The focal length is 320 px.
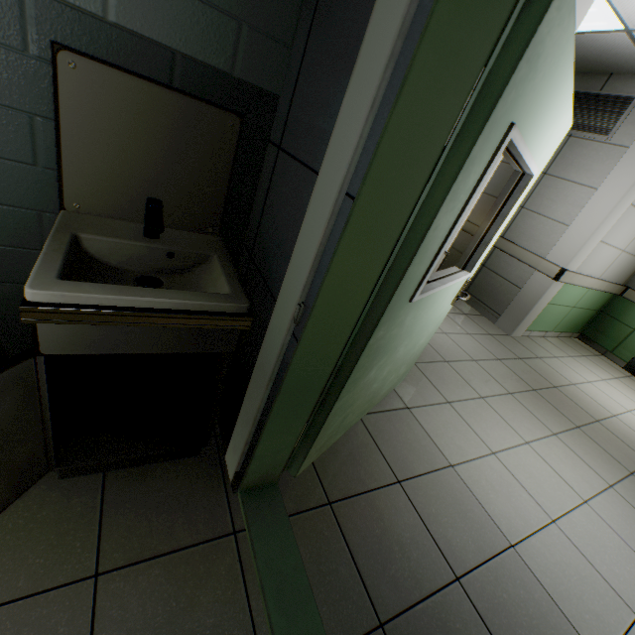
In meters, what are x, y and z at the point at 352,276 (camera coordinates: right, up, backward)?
(0.11, 0.13, -0.99)

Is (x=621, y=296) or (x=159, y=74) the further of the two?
(x=621, y=296)

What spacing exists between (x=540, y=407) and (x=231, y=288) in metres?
3.53

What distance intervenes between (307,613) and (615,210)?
5.11m

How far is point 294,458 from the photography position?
164cm

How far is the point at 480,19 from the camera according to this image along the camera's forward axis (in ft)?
2.28

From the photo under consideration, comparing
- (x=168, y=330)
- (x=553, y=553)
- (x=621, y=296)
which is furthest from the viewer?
(x=621, y=296)

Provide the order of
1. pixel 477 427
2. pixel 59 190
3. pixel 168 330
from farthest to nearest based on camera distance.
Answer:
pixel 477 427
pixel 59 190
pixel 168 330

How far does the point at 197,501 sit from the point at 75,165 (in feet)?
4.80

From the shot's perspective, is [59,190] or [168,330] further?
[59,190]

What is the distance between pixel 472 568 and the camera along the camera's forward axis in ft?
5.37

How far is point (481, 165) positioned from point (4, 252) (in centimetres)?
179

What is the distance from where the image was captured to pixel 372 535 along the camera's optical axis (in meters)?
1.60

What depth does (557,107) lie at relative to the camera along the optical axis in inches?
51.7

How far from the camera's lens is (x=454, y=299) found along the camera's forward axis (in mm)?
2223

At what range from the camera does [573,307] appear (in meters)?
5.13

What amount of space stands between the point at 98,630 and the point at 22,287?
1.31 metres

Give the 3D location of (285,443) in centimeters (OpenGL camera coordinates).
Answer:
(-15, -57, -143)

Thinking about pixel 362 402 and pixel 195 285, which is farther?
pixel 362 402

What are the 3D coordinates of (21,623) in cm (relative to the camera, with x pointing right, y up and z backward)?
(-92, -96, -99)

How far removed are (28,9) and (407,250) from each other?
1336mm

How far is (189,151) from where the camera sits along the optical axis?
4.18ft

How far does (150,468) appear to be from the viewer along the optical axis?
4.90 feet
